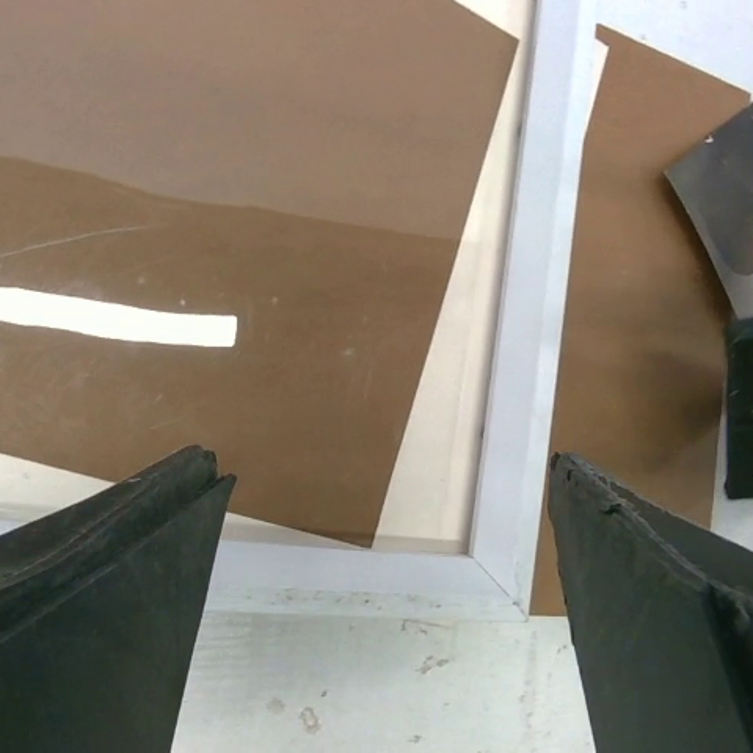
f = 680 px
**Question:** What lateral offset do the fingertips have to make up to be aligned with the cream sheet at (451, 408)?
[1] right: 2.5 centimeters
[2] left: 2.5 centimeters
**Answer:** [1] right: 2.5 centimeters

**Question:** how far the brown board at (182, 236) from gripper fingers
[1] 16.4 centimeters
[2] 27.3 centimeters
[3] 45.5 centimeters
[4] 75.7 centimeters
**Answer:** [1] 16.4 centimeters

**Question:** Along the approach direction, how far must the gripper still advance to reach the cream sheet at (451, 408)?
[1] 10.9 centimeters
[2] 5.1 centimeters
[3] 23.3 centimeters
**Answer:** [1] 10.9 centimeters

